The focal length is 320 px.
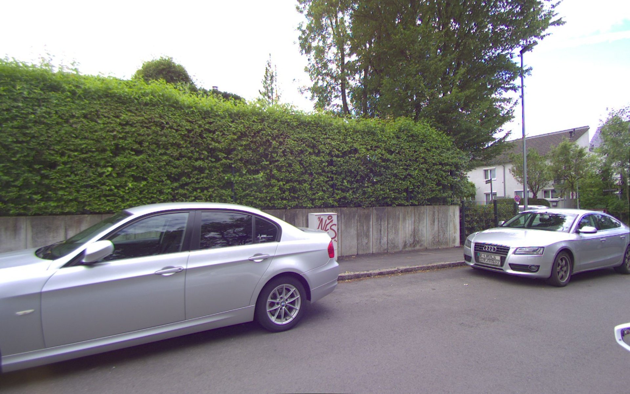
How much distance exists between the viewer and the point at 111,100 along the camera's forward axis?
5.95 m

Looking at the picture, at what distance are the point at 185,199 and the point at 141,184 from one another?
80 centimetres

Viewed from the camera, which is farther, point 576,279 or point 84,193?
point 576,279

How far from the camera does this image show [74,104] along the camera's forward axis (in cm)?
556

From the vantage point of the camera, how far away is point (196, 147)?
663 centimetres

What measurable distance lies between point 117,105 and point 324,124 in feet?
14.9

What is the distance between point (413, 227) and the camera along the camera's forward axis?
9311mm

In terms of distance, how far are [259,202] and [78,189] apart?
10.6ft

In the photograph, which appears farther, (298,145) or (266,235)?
(298,145)

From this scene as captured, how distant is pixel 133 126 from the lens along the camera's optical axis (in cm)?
590

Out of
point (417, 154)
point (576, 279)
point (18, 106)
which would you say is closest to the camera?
point (18, 106)

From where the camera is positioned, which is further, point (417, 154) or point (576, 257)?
point (417, 154)

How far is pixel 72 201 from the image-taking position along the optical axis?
559cm

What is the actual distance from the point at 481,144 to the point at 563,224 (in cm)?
772

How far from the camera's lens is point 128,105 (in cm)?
600

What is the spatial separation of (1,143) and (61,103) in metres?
1.04

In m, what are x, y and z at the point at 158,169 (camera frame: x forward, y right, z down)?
(6.11, -3.00, -0.55)

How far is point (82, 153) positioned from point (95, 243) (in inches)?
146

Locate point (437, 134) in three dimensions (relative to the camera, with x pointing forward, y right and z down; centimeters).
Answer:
(1043, 388, -202)

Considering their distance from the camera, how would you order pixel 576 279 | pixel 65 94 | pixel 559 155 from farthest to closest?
pixel 559 155, pixel 576 279, pixel 65 94

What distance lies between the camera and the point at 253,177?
7.33 metres

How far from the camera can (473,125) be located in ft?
35.3

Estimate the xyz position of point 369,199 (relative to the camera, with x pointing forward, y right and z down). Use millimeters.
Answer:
(8717, 1399, 1)
